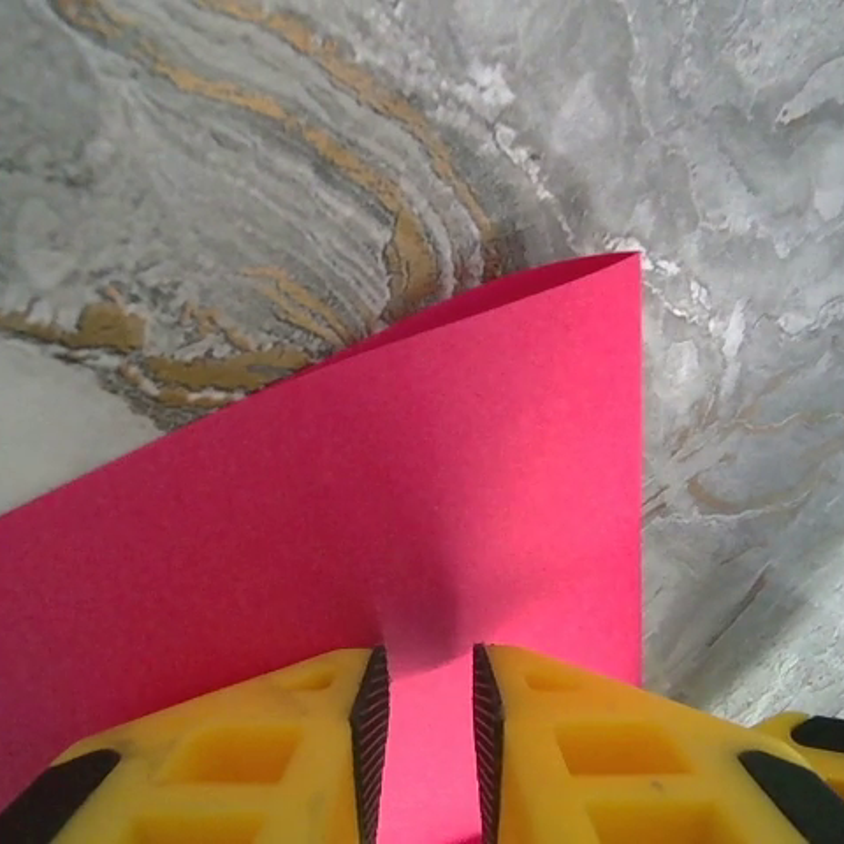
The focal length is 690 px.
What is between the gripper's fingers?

Nothing clearly gripped; the pink sheet shows through the gap.

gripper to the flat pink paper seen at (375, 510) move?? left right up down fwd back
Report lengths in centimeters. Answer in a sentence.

1 cm left, 3 cm up and 0 cm back to get there.

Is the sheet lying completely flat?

No, it looks folded over, with a slight gap between its layers near the upper corner.

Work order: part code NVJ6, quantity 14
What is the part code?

NVJ6

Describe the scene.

A bright pink sheet, apparently folded paper, lies on a grey, stone-patterned surface with white and golden-brown streaks. Two yellow gripper fingers with black ridged tips reach in from the bottom edge, over the sheet.

